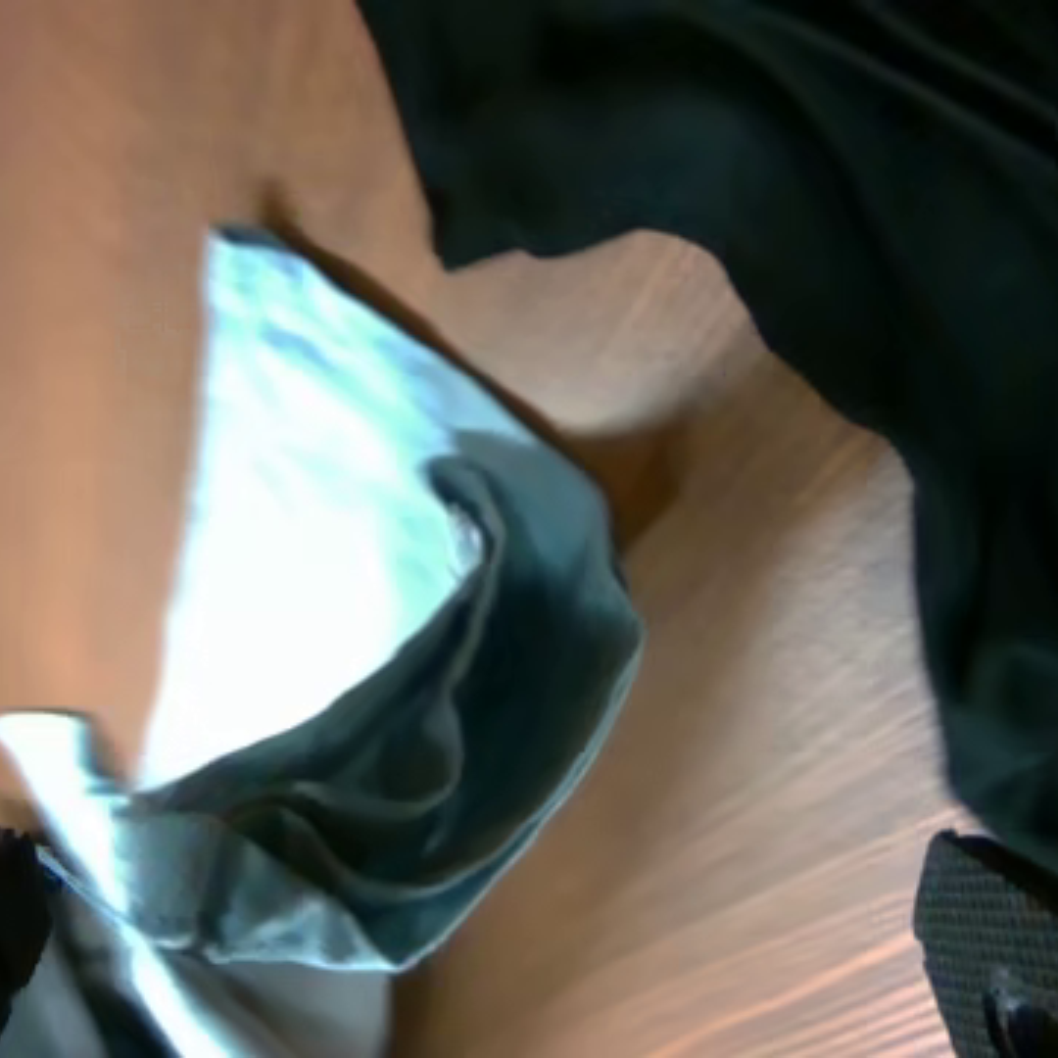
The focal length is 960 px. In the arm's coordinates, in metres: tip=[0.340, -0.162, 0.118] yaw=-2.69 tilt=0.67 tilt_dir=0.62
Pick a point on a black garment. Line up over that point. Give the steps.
Black garment: at (1056, 210)
Spot straight below the gripper: (903, 439)
Offset right in the image ≈ 0.017 m
Offset up in the image ≈ 0.049 m
Image right, in the arm's axes = (cos(yaw), sin(yaw)) = (cos(-2.69), sin(-2.69)) = (-0.900, -0.436)
Image up, in the arm's axes = (-sin(yaw), cos(yaw)) = (0.436, -0.900)
Move = offset right × image right + offset up × image up = 0.017 × (-0.900, -0.436) + 0.049 × (0.436, -0.900) = (0.006, -0.052) m
Target = tip + move = (0.340, -0.162) + (0.006, -0.052) = (0.346, -0.214) m
Length of the move = √(0.006² + (-0.052)²) = 0.052 m
Lined up before moving (within 0.02 m)? 0.052 ≥ 0.02, so no
